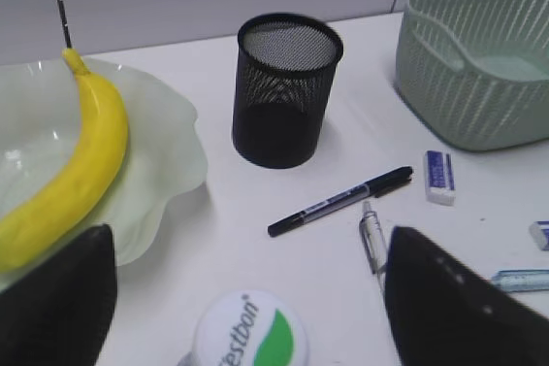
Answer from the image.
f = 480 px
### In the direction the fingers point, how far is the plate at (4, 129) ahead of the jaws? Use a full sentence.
Measured along the approach axis, the fingertips are short of the plate at (4, 129) by 10.4 in.

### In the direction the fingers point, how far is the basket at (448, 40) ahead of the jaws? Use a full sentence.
Measured along the approach axis, the fingertips are short of the basket at (448, 40) by 11.5 in.

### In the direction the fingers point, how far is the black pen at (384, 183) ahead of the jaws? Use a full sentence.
Measured along the approach axis, the fingertips are short of the black pen at (384, 183) by 10.0 in.

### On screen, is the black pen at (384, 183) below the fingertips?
No.

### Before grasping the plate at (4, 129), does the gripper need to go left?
Yes.

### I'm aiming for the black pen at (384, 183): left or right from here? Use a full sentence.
Aligning the TCP with the black pen at (384, 183) requires a shift to the right.

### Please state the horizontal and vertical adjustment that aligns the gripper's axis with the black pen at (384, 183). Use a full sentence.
To center the black pen at (384, 183) on the tool axis, the gripper moves 4.6 in right and 4.2 in down.

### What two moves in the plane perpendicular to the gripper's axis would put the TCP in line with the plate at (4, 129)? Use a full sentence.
To line the gripper up with the plate at (4, 129) in its own frame, it should move 7.7 in left and 2.5 in down.

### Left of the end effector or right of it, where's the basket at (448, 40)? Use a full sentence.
Horizontally, the basket at (448, 40) is offset from the gripper to the right.

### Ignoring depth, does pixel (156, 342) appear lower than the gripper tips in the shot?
Yes.

